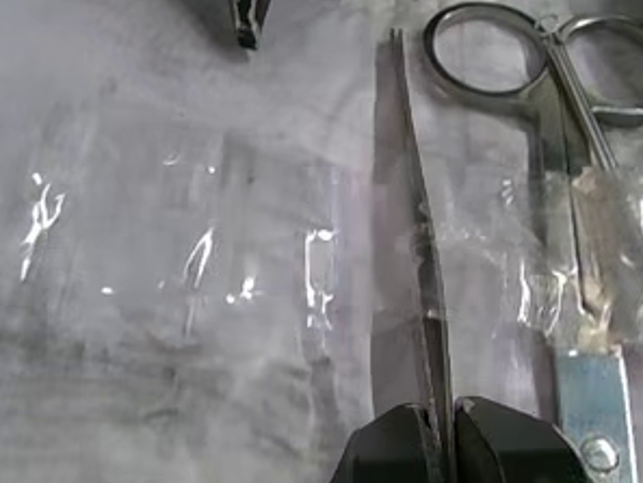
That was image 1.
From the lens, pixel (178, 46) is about 13.3 cm away.
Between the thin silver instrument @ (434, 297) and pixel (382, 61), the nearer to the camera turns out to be the thin silver instrument @ (434, 297).
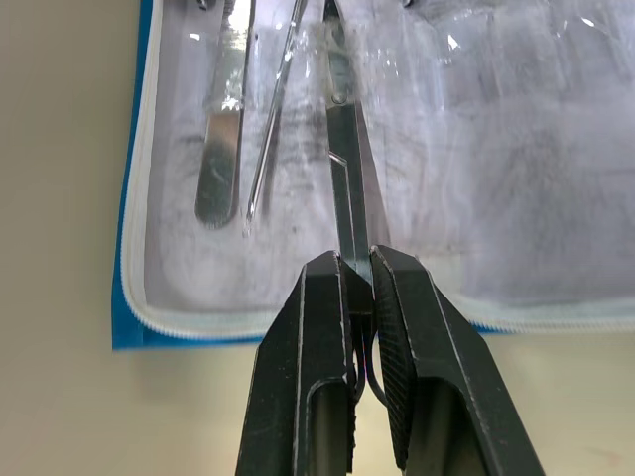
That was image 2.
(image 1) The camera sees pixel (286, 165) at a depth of 12.2 cm.
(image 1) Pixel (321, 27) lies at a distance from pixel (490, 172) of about 3.8 cm.
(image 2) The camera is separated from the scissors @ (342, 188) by 11.6 cm.
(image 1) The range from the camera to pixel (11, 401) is 9.3 cm.
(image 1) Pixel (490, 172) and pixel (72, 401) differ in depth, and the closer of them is pixel (72, 401).
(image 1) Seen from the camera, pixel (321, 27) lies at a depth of 14.1 cm.
